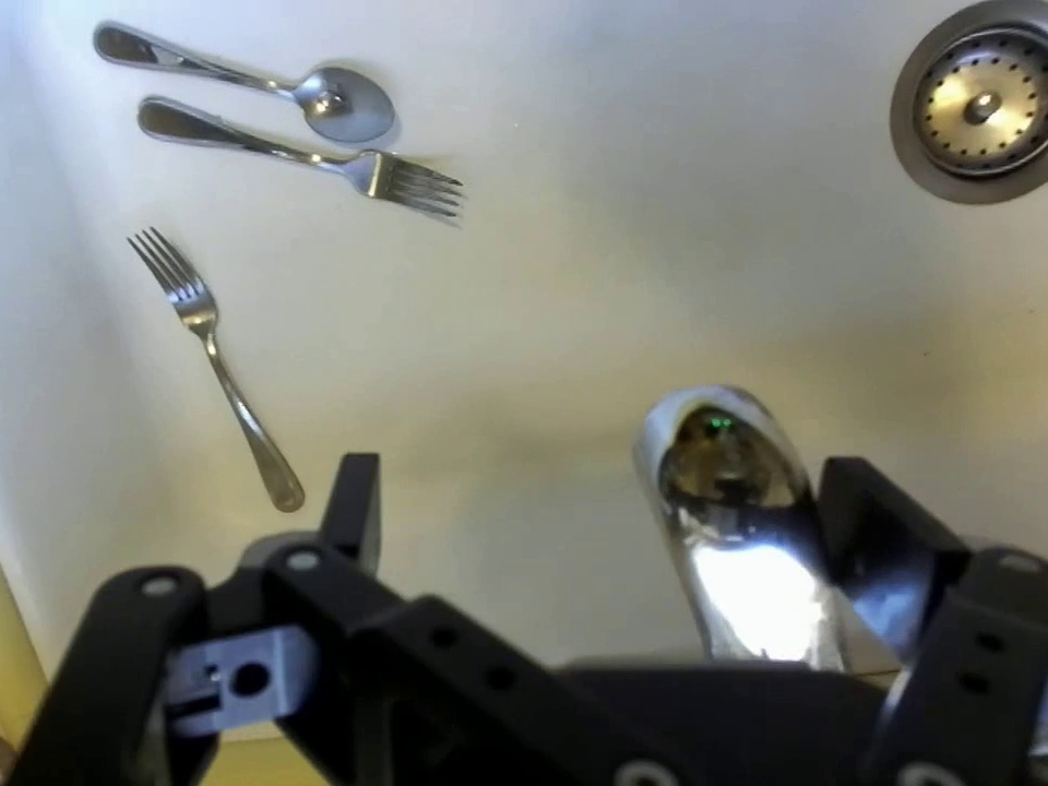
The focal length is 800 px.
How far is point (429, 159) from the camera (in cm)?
49.6
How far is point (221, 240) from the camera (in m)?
0.524
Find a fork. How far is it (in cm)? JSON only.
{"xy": [189, 296], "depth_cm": 53.2}
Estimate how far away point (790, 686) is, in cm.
9.3
